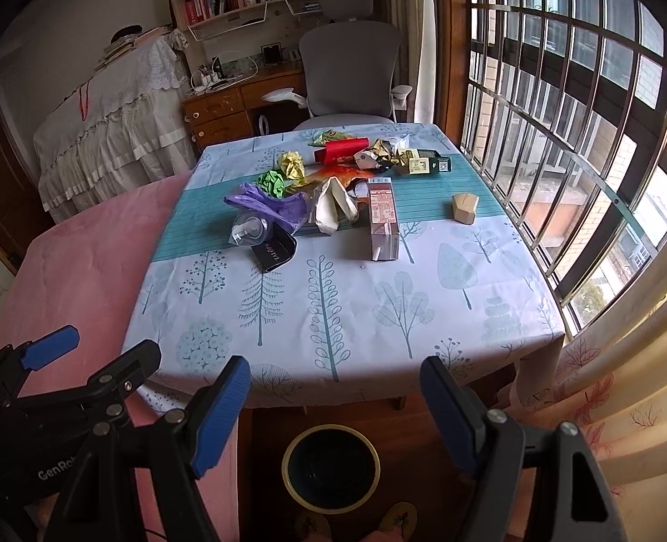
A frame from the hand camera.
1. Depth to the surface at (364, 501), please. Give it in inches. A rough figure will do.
19 in
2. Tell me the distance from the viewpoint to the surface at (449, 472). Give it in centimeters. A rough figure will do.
67 cm
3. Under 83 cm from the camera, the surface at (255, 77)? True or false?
False
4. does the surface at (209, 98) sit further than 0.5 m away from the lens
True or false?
True
